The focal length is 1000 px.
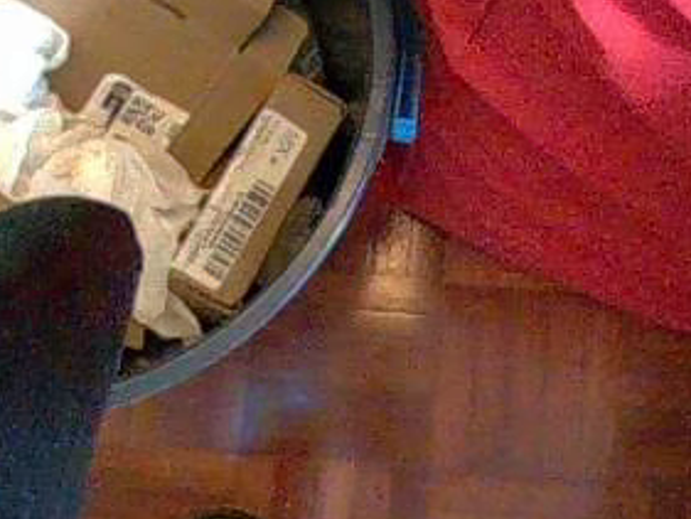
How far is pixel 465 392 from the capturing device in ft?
2.164

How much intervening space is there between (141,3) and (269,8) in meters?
0.068

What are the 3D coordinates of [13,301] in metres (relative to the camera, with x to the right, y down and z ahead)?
(-0.025, 0.003, 0.081)

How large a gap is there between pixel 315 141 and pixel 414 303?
186 millimetres

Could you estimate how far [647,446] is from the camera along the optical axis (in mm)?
651

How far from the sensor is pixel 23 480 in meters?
0.081

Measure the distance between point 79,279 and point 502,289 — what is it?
0.591 m

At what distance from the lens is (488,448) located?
659 mm

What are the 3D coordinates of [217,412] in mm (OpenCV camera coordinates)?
(-82, 99, 680)

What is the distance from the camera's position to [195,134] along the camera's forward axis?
53.6 centimetres

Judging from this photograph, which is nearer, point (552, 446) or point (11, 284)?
point (11, 284)

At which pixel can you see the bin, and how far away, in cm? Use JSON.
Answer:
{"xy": [47, 77], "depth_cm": 53.6}

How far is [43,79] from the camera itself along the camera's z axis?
0.533 metres

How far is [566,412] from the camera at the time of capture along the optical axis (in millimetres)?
662

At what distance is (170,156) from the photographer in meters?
0.537

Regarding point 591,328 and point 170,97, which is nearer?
point 170,97

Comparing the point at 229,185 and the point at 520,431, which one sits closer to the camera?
the point at 229,185

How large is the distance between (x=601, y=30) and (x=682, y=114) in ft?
0.136
